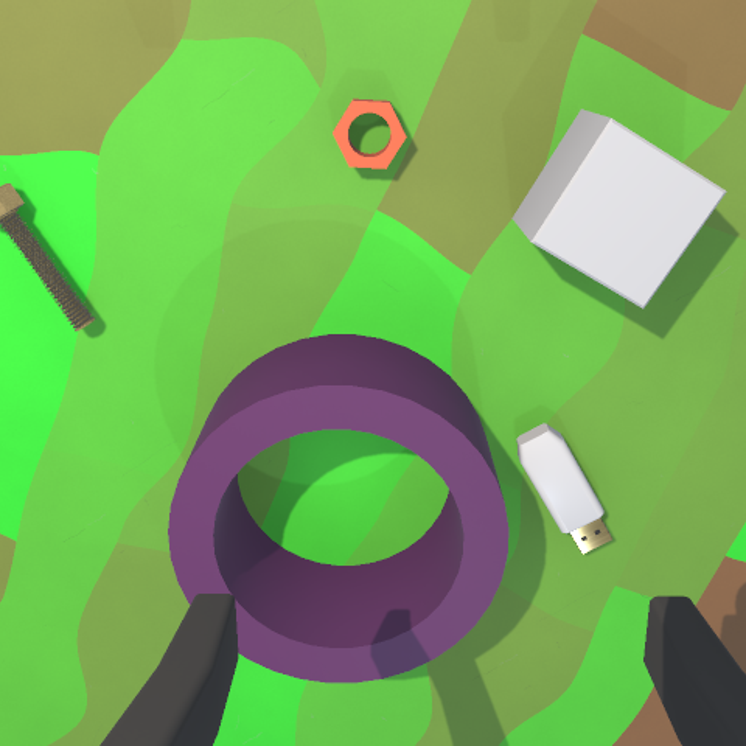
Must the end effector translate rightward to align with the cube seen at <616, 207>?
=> Yes
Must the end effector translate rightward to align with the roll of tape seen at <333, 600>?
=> No
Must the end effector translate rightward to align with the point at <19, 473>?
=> No
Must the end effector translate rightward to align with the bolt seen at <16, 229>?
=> No
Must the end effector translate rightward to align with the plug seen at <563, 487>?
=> Yes
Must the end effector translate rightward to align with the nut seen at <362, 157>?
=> No
